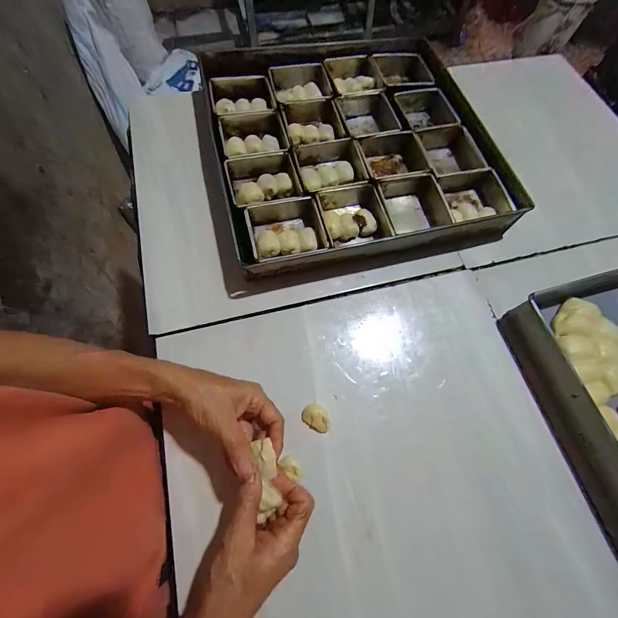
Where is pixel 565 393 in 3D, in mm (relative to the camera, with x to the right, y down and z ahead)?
(333, 110, 392)

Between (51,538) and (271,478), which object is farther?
(271,478)

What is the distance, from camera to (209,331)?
43.6cm

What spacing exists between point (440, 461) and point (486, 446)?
0.061 metres

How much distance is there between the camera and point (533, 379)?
0.423 meters

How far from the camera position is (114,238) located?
1.083m

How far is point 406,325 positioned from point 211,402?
0.293 meters

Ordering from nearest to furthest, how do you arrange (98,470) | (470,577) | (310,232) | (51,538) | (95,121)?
1. (51,538)
2. (98,470)
3. (470,577)
4. (310,232)
5. (95,121)

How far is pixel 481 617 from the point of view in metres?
0.326

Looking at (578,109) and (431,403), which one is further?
(578,109)

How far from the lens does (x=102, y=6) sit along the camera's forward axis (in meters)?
1.268

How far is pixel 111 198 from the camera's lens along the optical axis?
113.4cm

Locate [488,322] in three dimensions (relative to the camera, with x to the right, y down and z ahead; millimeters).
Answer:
(269, 20, 452)

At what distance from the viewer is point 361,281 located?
477 millimetres

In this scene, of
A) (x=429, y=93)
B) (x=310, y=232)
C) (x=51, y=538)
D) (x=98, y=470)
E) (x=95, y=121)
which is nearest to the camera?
(x=51, y=538)

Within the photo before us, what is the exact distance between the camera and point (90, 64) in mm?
1193

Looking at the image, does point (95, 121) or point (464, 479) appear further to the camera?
point (95, 121)

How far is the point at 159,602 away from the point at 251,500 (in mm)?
160

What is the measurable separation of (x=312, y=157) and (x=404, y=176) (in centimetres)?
16.5

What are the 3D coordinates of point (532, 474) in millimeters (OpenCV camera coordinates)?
(271, 201, 367)

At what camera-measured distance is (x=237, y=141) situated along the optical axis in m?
0.548

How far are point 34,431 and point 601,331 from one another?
0.683 meters

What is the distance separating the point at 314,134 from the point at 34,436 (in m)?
0.576
